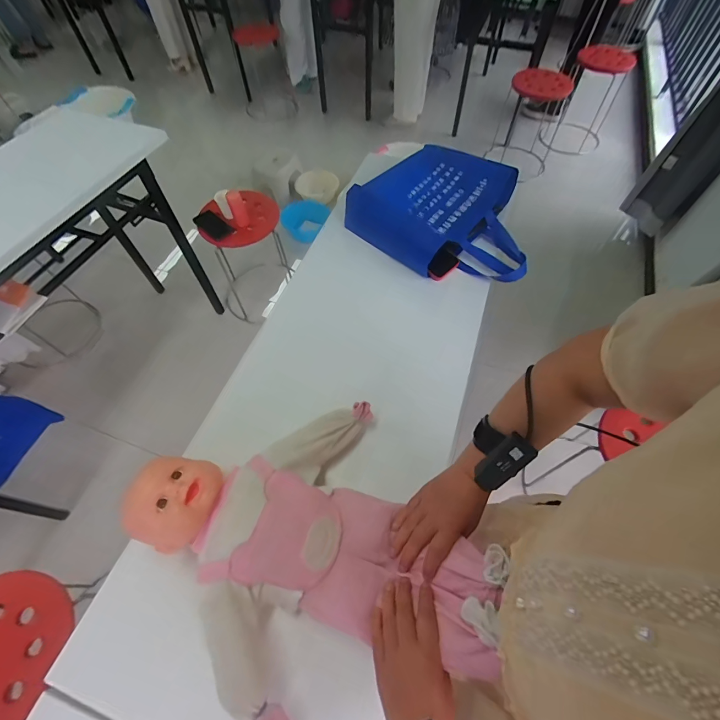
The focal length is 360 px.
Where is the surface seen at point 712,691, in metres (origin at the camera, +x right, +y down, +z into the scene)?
(0.157, 0.147, 0.158)

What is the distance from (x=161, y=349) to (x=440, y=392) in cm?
164.7

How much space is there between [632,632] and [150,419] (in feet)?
7.04

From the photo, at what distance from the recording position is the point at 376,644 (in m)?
0.39

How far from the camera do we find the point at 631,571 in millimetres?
206

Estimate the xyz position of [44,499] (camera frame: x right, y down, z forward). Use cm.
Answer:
(-128.9, 57.1, 148.1)

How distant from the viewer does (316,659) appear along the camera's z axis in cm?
45.1

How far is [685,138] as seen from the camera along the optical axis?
141.5 centimetres

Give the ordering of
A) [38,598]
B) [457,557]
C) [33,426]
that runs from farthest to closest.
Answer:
[33,426] → [38,598] → [457,557]

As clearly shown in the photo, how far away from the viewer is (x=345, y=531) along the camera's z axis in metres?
0.45

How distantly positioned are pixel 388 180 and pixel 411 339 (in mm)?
365

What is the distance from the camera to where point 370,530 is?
18.14 inches

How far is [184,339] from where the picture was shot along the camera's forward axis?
6.418ft

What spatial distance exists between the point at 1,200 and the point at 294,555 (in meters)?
1.40

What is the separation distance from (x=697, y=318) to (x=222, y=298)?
1671mm

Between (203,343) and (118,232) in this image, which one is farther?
(203,343)

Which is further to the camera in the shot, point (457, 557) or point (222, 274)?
point (222, 274)

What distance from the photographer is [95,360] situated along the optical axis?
177.8cm

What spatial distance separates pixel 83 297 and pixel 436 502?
6.474 ft

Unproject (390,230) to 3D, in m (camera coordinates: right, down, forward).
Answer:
(0.065, -0.278, 0.773)

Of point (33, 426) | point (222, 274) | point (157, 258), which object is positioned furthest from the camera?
point (157, 258)

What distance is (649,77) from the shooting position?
6.320 ft

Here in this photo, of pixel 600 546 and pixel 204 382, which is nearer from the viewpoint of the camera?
pixel 600 546
